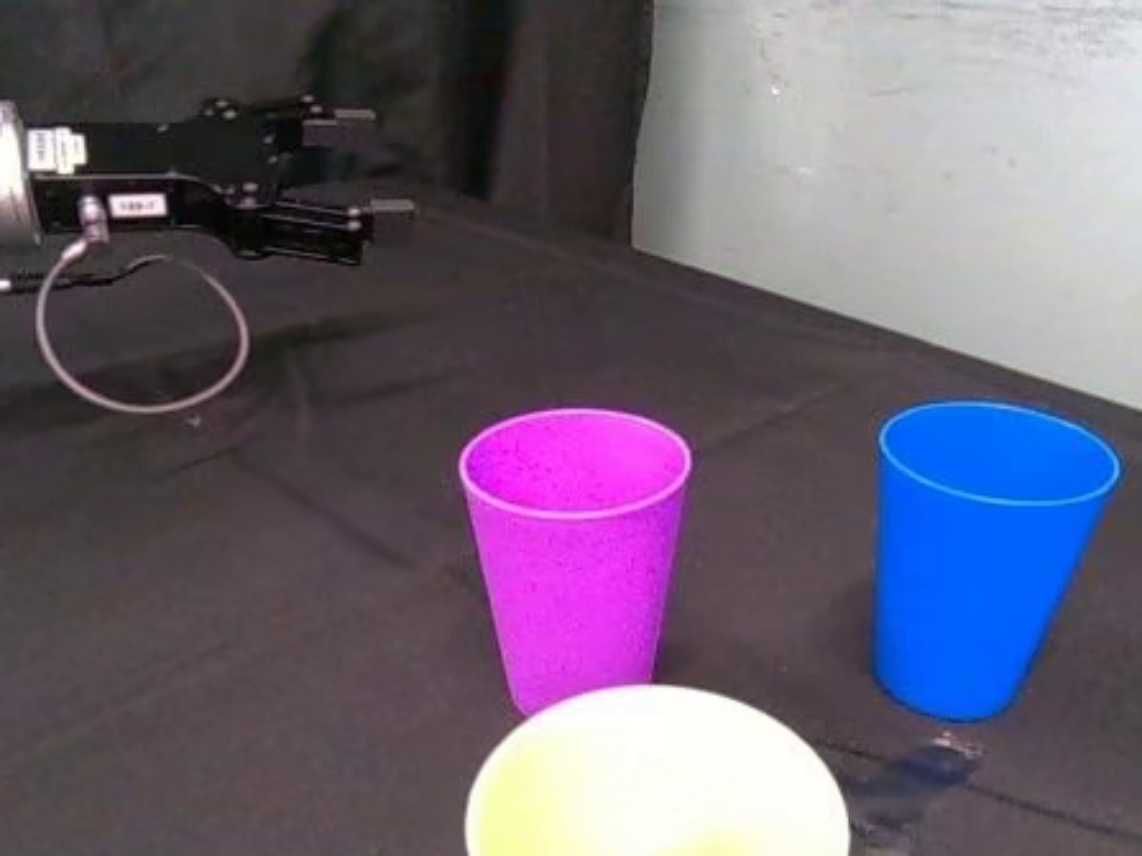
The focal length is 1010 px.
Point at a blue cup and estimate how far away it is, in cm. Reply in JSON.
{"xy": [954, 519], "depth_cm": 26.4}
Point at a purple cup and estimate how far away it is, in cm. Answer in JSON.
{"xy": [573, 489], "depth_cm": 31.3}
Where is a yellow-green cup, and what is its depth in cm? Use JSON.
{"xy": [660, 834], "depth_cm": 20.0}
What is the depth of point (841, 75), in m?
0.840
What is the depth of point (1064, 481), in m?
0.295
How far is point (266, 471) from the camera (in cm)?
44.7
